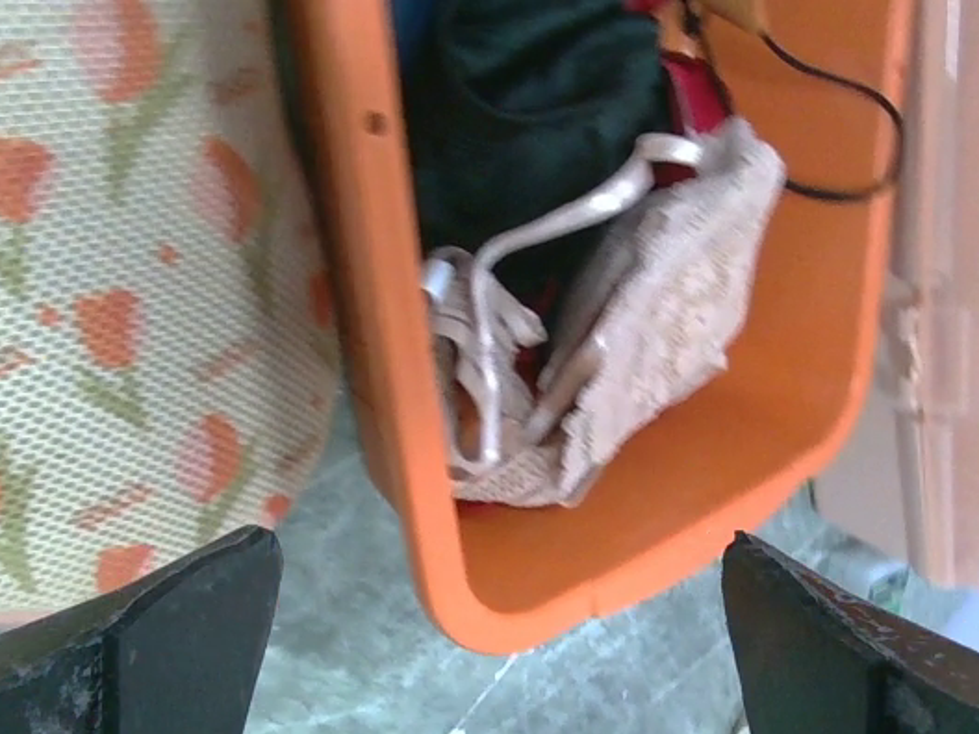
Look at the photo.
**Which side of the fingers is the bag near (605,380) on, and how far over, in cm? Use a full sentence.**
Seen from the wrist camera, the bag near (605,380) is offset from the fingertips by 3.2 cm right.

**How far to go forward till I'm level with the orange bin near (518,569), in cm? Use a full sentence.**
The approach depth from the fingertips to the orange bin near (518,569) is about 8.2 cm.

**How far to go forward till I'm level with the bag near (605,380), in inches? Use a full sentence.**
Looking down the gripper's axis, the fingertips are behind the bag near (605,380) by 4.7 in.

